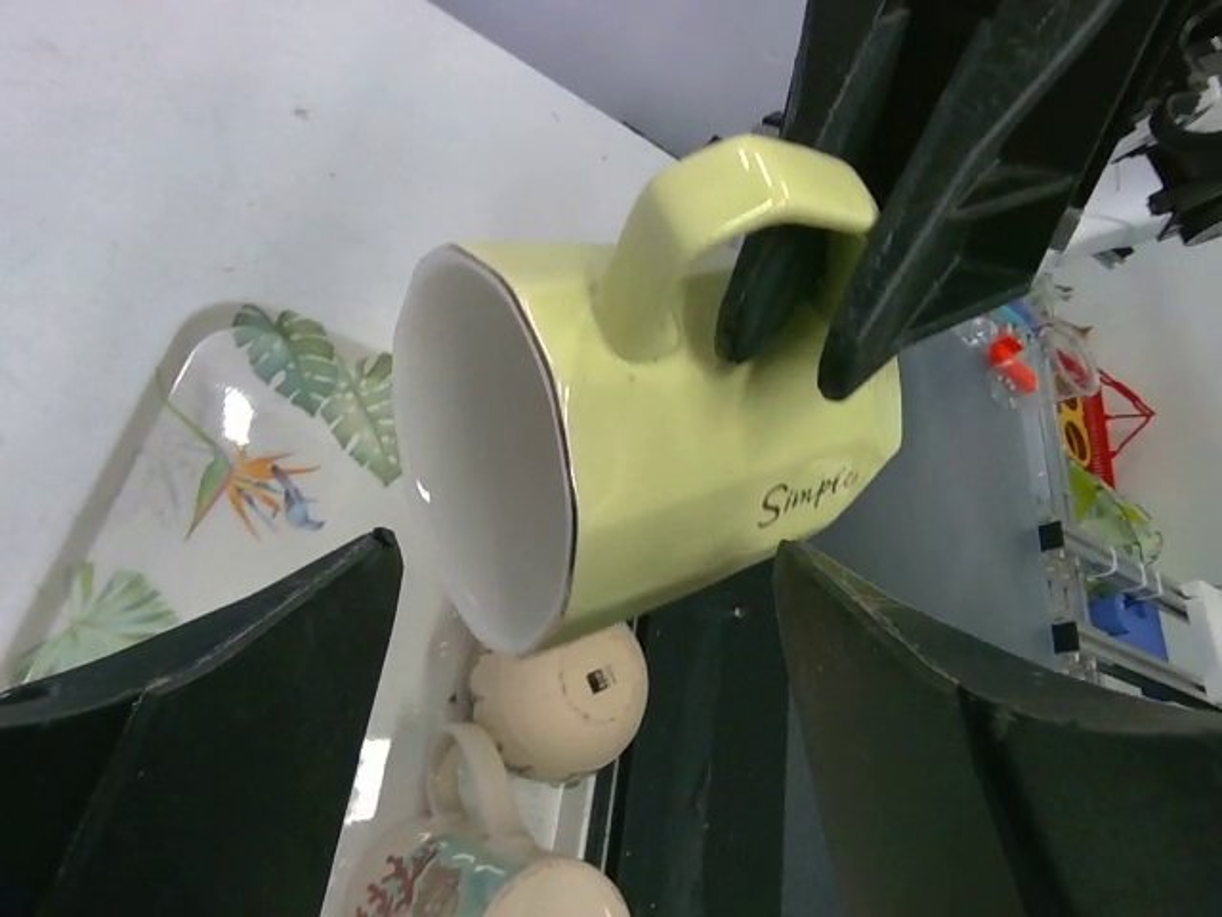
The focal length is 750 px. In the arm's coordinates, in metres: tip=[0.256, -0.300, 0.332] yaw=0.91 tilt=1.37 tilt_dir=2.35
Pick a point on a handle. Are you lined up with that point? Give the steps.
Handle: pixel (749, 182)
Where the gripper would land if lowered straight down: (581, 553)
Offset right in the image: about -0.011 m (as if seen from straight overhead; perspective puts the point's pixel right of the landing spot)
Offset up in the image: about 0.035 m
Image right, in the arm's axes = (cos(yaw), sin(yaw)) = (cos(0.91), sin(0.91)) = (0.614, 0.790)
Image up, in the arm's axes = (-sin(yaw), cos(yaw)) = (-0.790, 0.614)
Move = offset right * image right + offset up * image up = -0.011 * (0.614, 0.790) + 0.035 * (-0.790, 0.614) = (-0.034, 0.013) m
Goal = tip + move = (0.256, -0.300) + (-0.034, 0.013) = (0.222, -0.287) m
Length of the move = sqrt((-0.034)^2 + 0.013^2) = 0.036 m
Lined up (within 0.02 m)? 0.036 >= 0.02, so no
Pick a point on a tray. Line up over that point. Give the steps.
Tray: pixel (252, 463)
Where the gripper would land if lowered straight down: (581, 553)
Offset right in the image: about -0.048 m
Offset up in the image: about 0.132 m
Image right, in the arm's axes = (cos(yaw), sin(yaw)) = (cos(0.91), sin(0.91)) = (0.614, 0.790)
Image up, in the arm's axes = (-sin(yaw), cos(yaw)) = (-0.790, 0.614)
Move = offset right * image right + offset up * image up = -0.048 * (0.614, 0.790) + 0.132 * (-0.790, 0.614) = (-0.134, 0.043) m
Goal = tip + move = (0.256, -0.300) + (-0.134, 0.043) = (0.122, -0.257) m
Length of the move = sqrt((-0.134)^2 + 0.043^2) = 0.141 m
Lined up already (within 0.02 m)? 0.141 >= 0.02, so no
